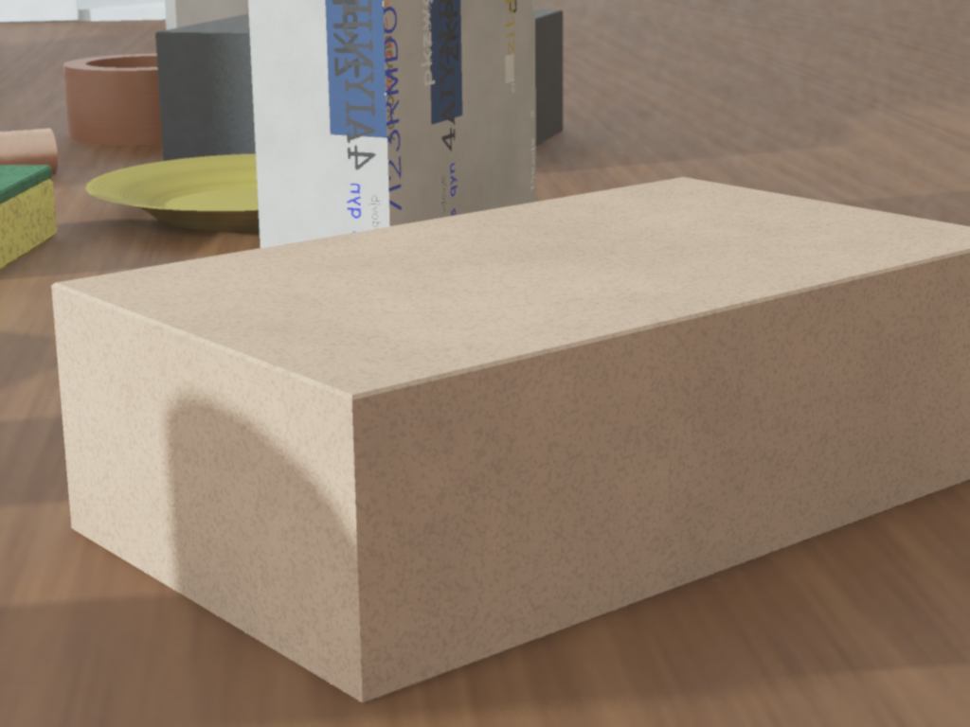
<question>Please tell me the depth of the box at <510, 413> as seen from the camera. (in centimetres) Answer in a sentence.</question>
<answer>It's about 38.1cm away.</answer>
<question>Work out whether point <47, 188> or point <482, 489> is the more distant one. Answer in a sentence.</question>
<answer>Point <47, 188> is the more distant one.</answer>
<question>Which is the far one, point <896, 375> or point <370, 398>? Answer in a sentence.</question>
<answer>That's point <896, 375>.</answer>
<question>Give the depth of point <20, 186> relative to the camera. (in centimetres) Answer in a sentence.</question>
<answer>Point <20, 186> sits about 80.0cm away.</answer>
